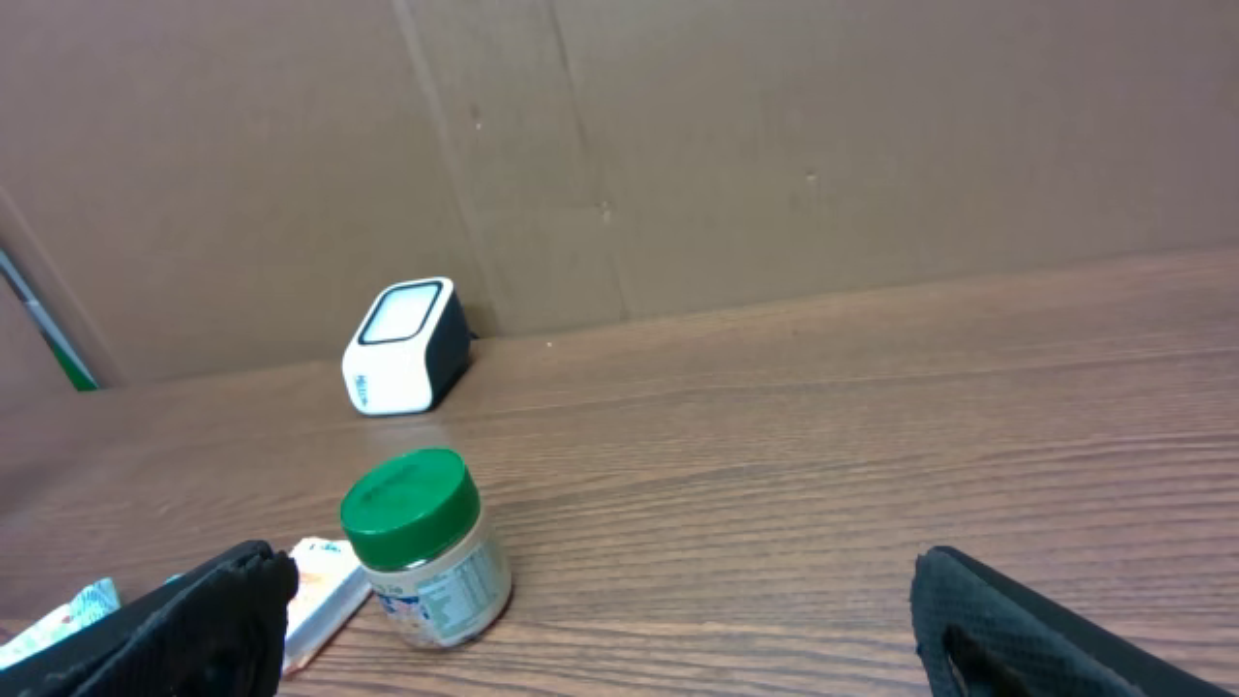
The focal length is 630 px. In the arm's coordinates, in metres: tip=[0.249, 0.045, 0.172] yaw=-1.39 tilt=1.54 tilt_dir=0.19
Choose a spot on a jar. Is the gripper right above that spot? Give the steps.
Jar: pixel (415, 521)
Spot straight below the gripper: below the image
Offset right in the image ≈ -0.120 m
Offset up in the image ≈ 0.154 m
Image right, in the arm's axes = (cos(yaw), sin(yaw)) = (cos(-1.39), sin(-1.39)) = (0.180, -0.984)
Image up, in the arm's axes = (-sin(yaw), cos(yaw)) = (0.984, 0.180)
Move = offset right · image right + offset up · image up = -0.120 · (0.180, -0.984) + 0.154 · (0.984, 0.180) = (0.130, 0.146) m
Target = tip + move = (0.249, 0.045) + (0.130, 0.146) = (0.379, 0.191) m
Length of the move = √(0.130² + 0.146²) = 0.195 m
Lined up (within 0.02 m)? 0.195 ≥ 0.02, so no
